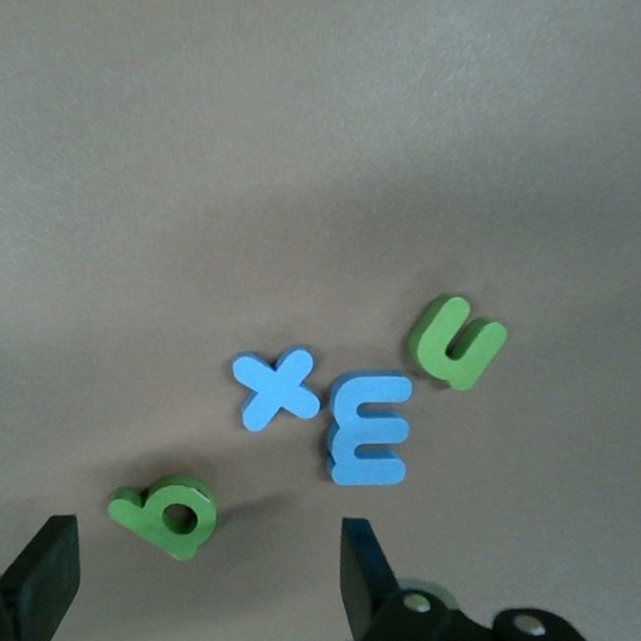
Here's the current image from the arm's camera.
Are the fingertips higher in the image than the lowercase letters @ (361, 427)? nope
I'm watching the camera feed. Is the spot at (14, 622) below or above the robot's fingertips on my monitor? below
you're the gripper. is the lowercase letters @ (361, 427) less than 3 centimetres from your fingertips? nope
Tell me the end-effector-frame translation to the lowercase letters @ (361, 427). right 4.7 centimetres / up 3.7 centimetres / forward 1.2 centimetres
